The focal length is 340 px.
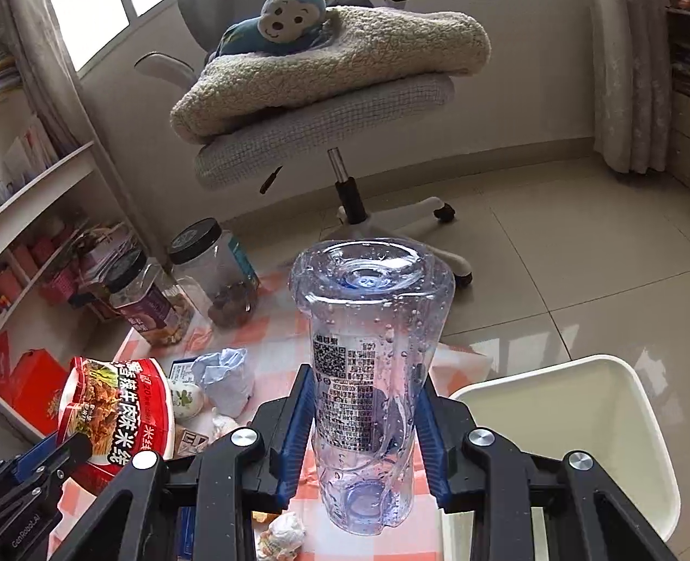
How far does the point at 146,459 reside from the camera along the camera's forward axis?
6.5cm

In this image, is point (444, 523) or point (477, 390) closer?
point (444, 523)

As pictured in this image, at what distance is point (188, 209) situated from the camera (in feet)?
4.524

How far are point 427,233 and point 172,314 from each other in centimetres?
75.8

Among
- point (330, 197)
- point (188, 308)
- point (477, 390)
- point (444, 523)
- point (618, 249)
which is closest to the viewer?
point (444, 523)

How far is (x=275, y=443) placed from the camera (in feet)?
0.261

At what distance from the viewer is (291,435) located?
0.278 feet

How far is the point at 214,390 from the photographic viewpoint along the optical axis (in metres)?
0.359

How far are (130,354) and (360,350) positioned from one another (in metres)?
0.677

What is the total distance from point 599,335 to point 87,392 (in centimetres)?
80.7

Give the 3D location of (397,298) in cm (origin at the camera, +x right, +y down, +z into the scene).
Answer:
(1.3, 0.4, 8.5)

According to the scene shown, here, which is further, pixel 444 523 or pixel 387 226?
pixel 387 226

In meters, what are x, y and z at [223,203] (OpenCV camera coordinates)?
(-0.528, -0.335, 1.366)

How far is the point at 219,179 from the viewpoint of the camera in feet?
1.596

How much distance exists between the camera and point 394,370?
0.086 m

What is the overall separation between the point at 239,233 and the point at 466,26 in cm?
126.2

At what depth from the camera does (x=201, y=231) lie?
47.0cm

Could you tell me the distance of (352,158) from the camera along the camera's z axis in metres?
1.244

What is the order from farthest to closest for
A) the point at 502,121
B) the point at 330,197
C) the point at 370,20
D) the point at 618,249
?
the point at 330,197, the point at 502,121, the point at 618,249, the point at 370,20

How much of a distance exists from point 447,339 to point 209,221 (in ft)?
1.715

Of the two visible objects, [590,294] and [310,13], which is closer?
[310,13]

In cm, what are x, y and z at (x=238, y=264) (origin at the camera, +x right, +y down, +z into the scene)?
(-16.8, -2.6, 51.0)

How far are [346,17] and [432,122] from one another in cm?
77.1
